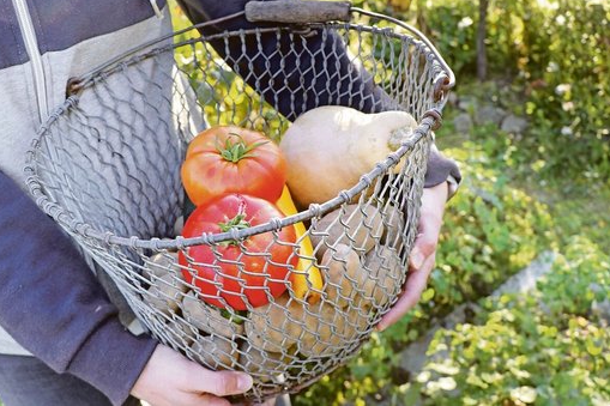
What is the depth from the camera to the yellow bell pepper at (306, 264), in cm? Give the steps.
Edge pixels: (286, 185), (308, 301)
Physical size across the line of sight ~ 11.9 cm
Apparent size = sqrt((308 - 286)**2 + (301 - 185)**2) = 118 px
Focal length ~ 770 px
Distance from the camera = focal length * physical size / apparent size = 770 * 11.9 / 118 = 77.7 cm
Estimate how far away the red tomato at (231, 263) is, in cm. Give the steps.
Edge pixels: (178, 256), (298, 257)
Physical size across the line of sight ~ 11.5 cm
Apparent size = sqrt((298 - 178)**2 + (257 - 256)**2) = 120 px
Distance from the camera = focal length * physical size / apparent size = 770 * 11.5 / 120 = 73.8 cm
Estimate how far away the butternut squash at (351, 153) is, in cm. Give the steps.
Edge pixels: (298, 205), (407, 112)
Physical size across the line of sight ~ 17.5 cm
Apparent size = sqrt((407 - 298)**2 + (205 - 112)**2) = 143 px
Distance from the camera = focal length * physical size / apparent size = 770 * 17.5 / 143 = 94.2 cm
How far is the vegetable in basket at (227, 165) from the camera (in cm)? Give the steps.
Edge pixels: (180, 167), (286, 167)
Physical size across the line of sight ~ 12.4 cm
Apparent size = 286 - 180 = 106 px
Distance from the camera = focal length * physical size / apparent size = 770 * 12.4 / 106 = 90.1 cm
